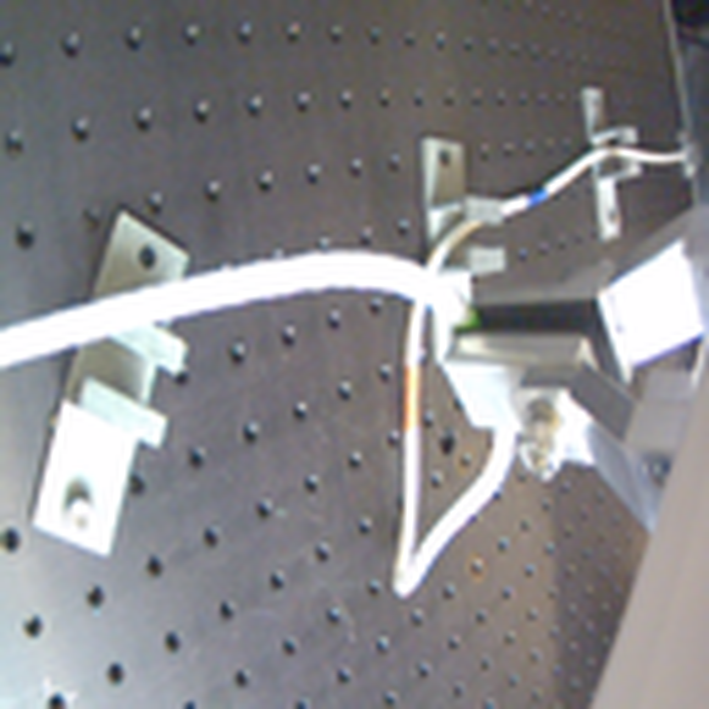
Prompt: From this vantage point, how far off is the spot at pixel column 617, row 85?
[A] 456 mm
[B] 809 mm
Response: [A]

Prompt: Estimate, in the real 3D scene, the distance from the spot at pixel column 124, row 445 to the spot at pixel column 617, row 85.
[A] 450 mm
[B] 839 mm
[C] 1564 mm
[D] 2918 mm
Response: [A]

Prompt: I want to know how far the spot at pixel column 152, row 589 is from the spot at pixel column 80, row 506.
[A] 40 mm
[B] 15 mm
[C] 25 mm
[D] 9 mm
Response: [A]

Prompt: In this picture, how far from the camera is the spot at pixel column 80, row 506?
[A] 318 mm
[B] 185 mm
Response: [B]

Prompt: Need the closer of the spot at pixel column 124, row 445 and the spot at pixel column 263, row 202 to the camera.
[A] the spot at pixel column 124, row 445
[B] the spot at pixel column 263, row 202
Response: [A]

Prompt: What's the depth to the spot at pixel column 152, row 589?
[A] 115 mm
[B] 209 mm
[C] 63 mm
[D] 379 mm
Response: [B]

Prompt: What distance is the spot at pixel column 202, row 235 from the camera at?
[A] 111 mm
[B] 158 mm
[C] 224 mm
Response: [C]

